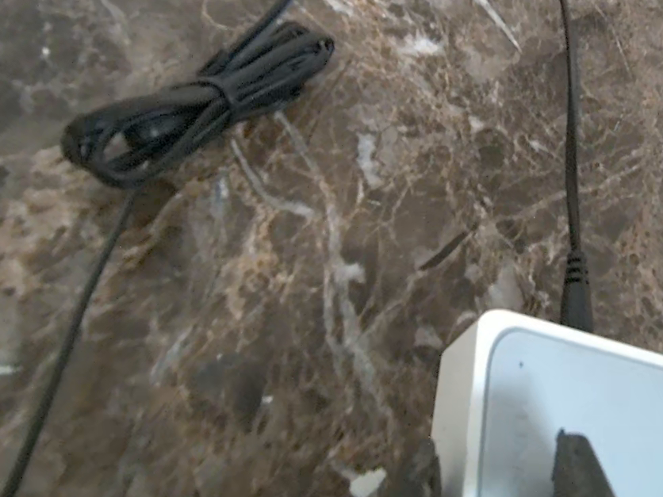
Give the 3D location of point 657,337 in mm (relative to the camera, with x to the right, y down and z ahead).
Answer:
(92, 25, 138)

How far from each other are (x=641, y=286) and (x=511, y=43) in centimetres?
9.1

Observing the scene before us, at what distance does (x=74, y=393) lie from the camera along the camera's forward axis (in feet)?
0.377

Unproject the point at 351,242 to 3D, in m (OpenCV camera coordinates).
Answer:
(0.006, -0.002, 0.134)

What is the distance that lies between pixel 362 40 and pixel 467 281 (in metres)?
0.077

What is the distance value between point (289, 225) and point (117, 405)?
44mm

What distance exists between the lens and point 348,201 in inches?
5.46

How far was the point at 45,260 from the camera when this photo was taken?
0.404 feet

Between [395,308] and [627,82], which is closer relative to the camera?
[395,308]

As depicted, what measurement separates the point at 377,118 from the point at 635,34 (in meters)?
0.132

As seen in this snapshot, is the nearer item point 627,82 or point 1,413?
point 1,413

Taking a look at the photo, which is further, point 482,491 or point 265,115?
point 265,115

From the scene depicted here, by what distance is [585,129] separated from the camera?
0.165m

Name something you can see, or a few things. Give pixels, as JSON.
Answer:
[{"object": "bundled black cable coil", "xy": [202, 104]}]

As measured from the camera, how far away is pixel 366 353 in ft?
0.408

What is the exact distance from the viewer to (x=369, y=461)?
0.116m

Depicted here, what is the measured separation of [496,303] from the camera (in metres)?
0.134

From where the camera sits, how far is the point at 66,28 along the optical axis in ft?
0.474
